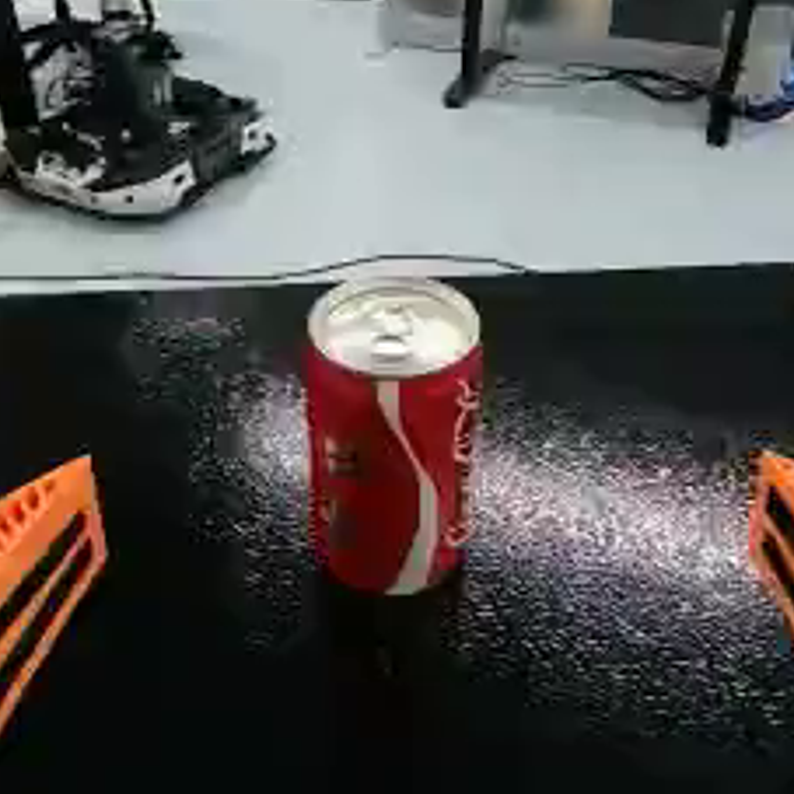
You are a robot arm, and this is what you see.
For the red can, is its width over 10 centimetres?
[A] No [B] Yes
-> A
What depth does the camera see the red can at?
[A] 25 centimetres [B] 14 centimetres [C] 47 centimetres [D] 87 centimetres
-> A
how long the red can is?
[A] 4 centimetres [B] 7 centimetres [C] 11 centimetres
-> C
